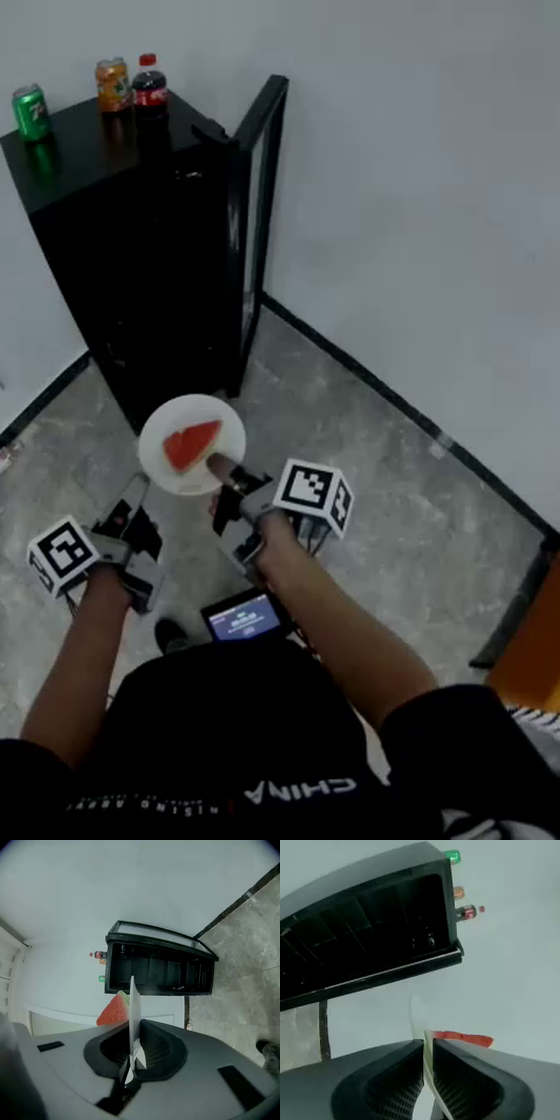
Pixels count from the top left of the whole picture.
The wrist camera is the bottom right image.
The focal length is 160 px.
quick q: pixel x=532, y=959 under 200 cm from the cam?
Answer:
Yes
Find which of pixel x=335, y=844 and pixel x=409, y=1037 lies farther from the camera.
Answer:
Probably pixel x=409, y=1037.
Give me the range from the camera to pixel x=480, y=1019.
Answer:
92.9 cm from the camera.
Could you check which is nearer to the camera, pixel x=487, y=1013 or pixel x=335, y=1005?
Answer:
Pixel x=487, y=1013, I think.
